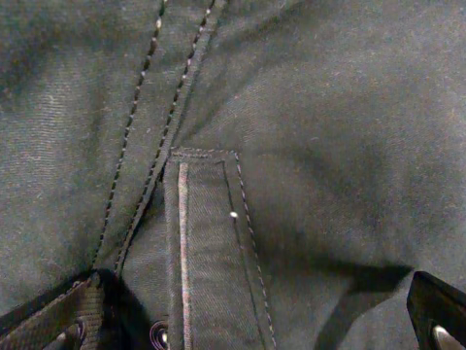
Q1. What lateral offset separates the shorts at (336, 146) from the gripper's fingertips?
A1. Just about 24 mm right.

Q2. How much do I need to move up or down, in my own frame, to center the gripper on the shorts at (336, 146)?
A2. The shorts at (336, 146) are 38 mm up.

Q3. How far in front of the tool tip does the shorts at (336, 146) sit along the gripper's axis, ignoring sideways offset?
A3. The shorts at (336, 146) are 19 mm ahead.

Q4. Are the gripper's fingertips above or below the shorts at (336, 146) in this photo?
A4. In the photo, the gripper's fingertips are below the shorts at (336, 146).

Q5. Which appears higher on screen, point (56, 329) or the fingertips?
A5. The fingertips are higher in the frame.

